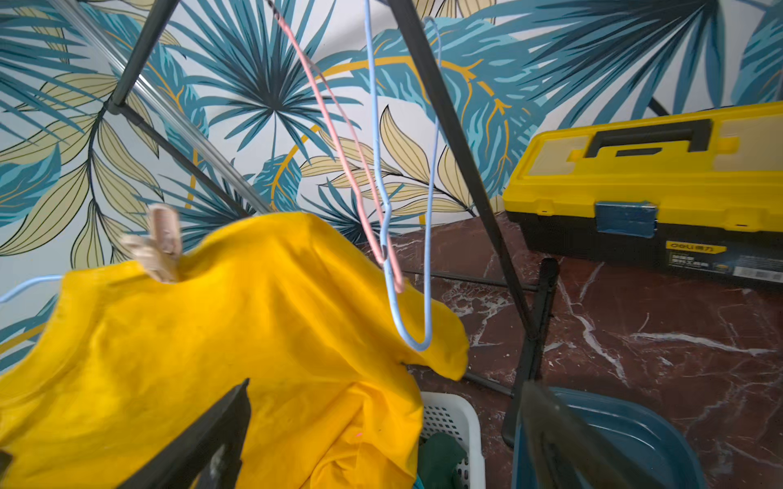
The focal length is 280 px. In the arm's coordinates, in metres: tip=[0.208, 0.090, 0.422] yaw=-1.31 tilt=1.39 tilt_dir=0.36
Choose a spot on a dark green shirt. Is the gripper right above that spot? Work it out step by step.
Dark green shirt: at (441, 455)
Spot straight below the gripper: below the image
Offset right in the image ≈ -0.106 m
Offset up in the image ≈ 0.086 m
Image right, in the arm's axes = (cos(yaw), sin(yaw)) = (cos(-1.31), sin(-1.31)) = (0.258, -0.966)
Image up, in the arm's axes = (-sin(yaw), cos(yaw)) = (0.966, 0.258)
Move = offset right × image right + offset up × image up = -0.106 × (0.258, -0.966) + 0.086 × (0.966, 0.258) = (0.056, 0.125) m
Goal = tip + move = (0.208, 0.090) + (0.056, 0.125) = (0.264, 0.215) m
Distance to move = √(0.056² + 0.125²) = 0.137 m
Lined up (within 0.02 m)? 0.137 ≥ 0.02, so no
